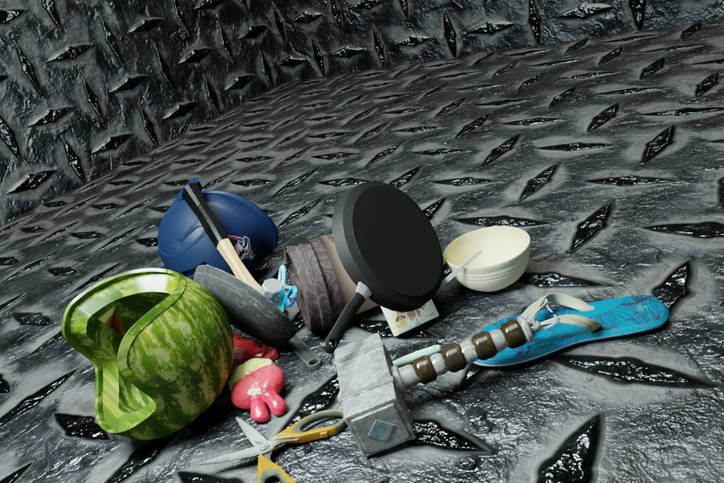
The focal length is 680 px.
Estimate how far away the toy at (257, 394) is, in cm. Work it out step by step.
Opposite edges: (258, 357), (258, 423)
Actual size across the line of sight ≈ 10.4 cm
Apparent size = 423 - 357 = 66 px
Distance = focal length * actual size / apparent size = 680 * 10.4 / 66 = 107.2 cm
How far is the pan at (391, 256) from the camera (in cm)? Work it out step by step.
Opposite edges: (343, 195), (333, 351)
Actual size across the line of sight ≈ 24.4 cm
Apparent size = sqrt((343 - 333)^2 + (351 - 195)^2) = 156 px
Distance = focal length * actual size / apparent size = 680 * 24.4 / 156 = 106.4 cm
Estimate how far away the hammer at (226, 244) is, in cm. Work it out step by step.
Opposite edges: (188, 183), (253, 288)
Actual size across the line of sight ≈ 23.9 cm
Apparent size = sqrt((253 - 188)^2 + (288 - 183)^2) = 123 px
Distance = focal length * actual size / apparent size = 680 * 23.9 / 123 = 132.1 cm
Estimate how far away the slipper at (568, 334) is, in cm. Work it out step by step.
Opposite edges: (475, 363), (669, 314)
Actual size across the line of sight ≈ 29.6 cm
Apparent size = sqrt((669 - 475)^2 + (363 - 314)^2) = 200 px
Distance = focal length * actual size / apparent size = 680 * 29.6 / 200 = 100.6 cm
